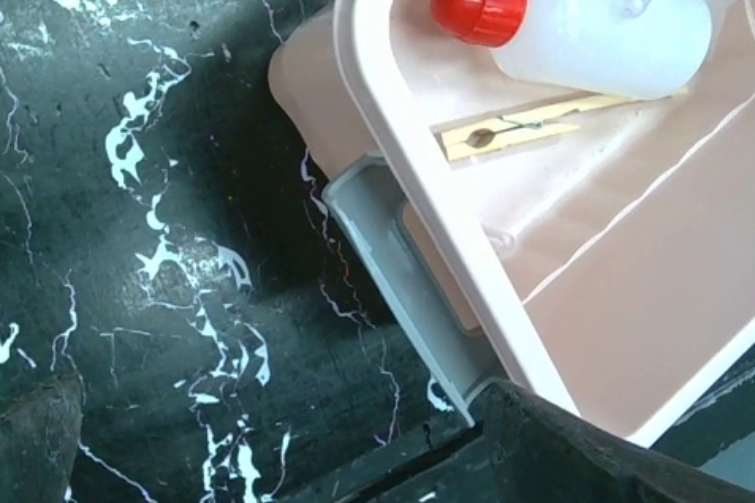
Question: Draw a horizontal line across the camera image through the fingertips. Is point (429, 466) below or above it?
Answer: below

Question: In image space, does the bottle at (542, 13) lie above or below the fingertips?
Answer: above

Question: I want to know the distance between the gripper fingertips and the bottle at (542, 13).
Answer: 259 millimetres

